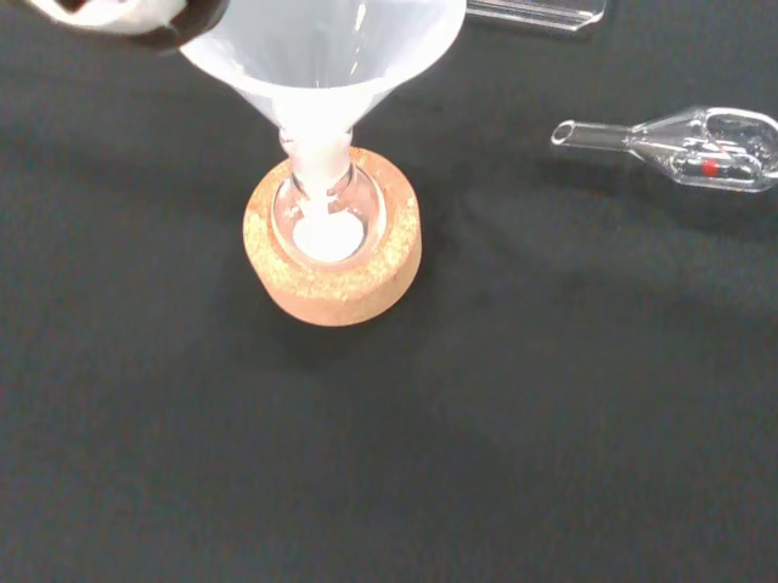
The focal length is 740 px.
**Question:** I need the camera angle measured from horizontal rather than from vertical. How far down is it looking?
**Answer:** 66 degrees

